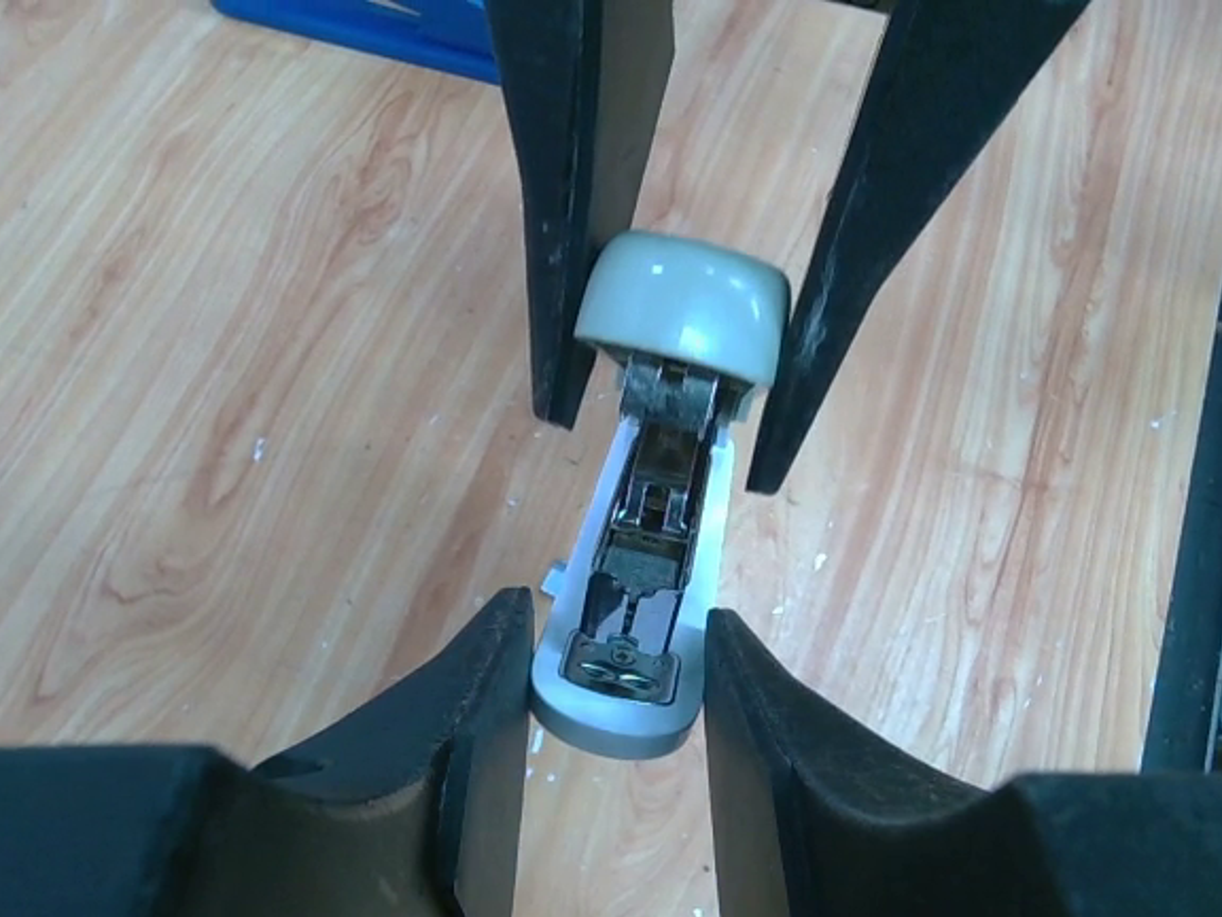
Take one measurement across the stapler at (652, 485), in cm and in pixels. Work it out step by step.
Actual size ≈ 8.0 cm
Endpoints: (606, 757), (695, 240)
Size in the image = √((695 − 606)² + (757 − 240)²) = 525 px
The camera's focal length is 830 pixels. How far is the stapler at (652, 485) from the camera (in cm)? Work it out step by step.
Distance from the camera = focal length × actual size / size in the image = 830 × 8.0 / 525 = 12.6 cm
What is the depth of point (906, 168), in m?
0.091
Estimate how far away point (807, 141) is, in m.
0.383
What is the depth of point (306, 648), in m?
0.293
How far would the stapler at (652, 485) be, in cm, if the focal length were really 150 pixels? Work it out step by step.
Distance from the camera = focal length × actual size / size in the image = 150 × 8.0 / 525 = 2.3 cm
